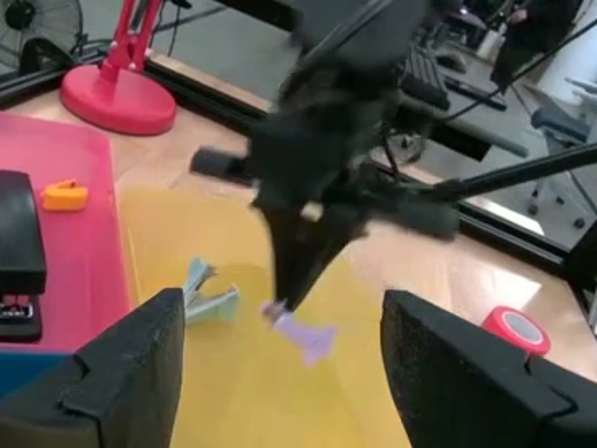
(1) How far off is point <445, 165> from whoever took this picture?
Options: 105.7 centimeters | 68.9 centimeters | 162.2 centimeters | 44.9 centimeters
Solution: 105.7 centimeters
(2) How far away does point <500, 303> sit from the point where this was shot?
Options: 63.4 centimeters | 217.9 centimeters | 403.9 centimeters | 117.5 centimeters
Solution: 63.4 centimeters
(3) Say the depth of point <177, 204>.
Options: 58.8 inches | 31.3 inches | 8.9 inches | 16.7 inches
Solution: 16.7 inches
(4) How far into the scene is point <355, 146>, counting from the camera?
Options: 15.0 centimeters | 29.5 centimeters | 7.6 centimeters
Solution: 29.5 centimeters
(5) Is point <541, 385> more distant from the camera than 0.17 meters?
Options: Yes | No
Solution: No
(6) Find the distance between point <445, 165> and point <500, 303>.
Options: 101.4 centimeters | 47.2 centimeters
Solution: 47.2 centimeters
